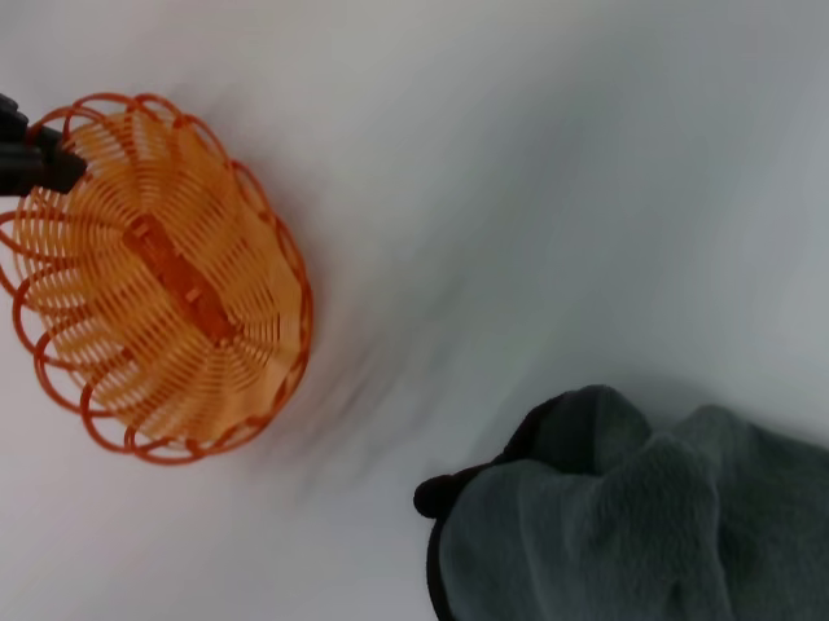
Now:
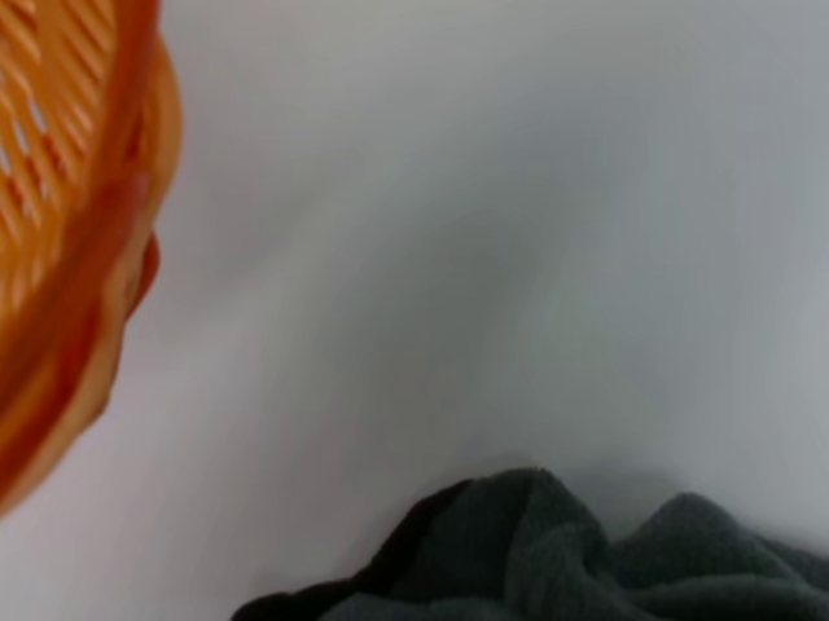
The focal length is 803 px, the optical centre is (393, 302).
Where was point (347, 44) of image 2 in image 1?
[445, 98]
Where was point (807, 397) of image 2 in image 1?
[796, 329]
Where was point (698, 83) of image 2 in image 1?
[709, 101]
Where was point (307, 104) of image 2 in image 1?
[420, 146]
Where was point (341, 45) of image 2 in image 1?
[440, 100]
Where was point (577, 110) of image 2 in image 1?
[616, 131]
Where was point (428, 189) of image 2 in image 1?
[509, 200]
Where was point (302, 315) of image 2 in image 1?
[428, 295]
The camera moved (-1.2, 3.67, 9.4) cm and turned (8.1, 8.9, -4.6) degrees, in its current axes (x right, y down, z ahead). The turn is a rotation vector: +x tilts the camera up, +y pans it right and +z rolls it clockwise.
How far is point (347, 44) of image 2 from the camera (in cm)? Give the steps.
Match in image 1: (445, 98)
Lens distortion: small
With the camera's turn undone = (445, 98) rotated by (-8.1, -8.9, 4.6) degrees = (332, 215)
Disparity in y = 215 - 44 = 171 px
Pixels from centre = 215 - 302 = -87 px
Depth = (focal length · move down - pixels from centre · move ahead) / disparity = (803 · 3.67 - (-87) · 9.4) / 171 = (2947.01 - (-817.8)) / 171 = 3764.81 / 171 = 22.0 cm
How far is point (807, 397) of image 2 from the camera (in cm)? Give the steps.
Match in image 1: (796, 329)
Lens distortion: small
With the camera's turn undone = (796, 329) rotated by (-8.1, -8.9, 4.6) degrees = (648, 465)
Disparity in x = 648 - 807 = -159 px
Pixels from centre = 648 - 393 = 255 px
Depth = (focal length · move right - pixels from centre · move ahead) / disparity = (803 · (-1.2) - 255 · 9.4) / (-159) = (-963.6 - 2397) / (-159) = -3360.6 / (-159) = 21.1 cm
